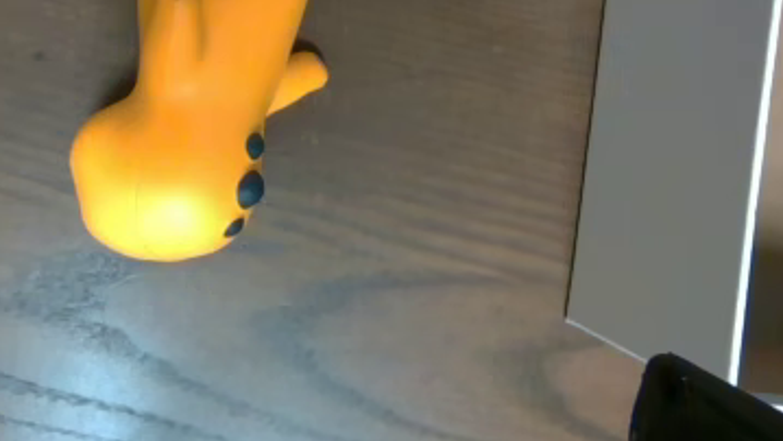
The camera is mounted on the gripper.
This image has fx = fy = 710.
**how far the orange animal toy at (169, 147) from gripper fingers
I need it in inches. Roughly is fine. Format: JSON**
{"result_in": 6}

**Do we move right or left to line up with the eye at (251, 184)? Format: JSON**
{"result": "left"}

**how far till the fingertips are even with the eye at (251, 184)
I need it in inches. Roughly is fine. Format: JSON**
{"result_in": 5}

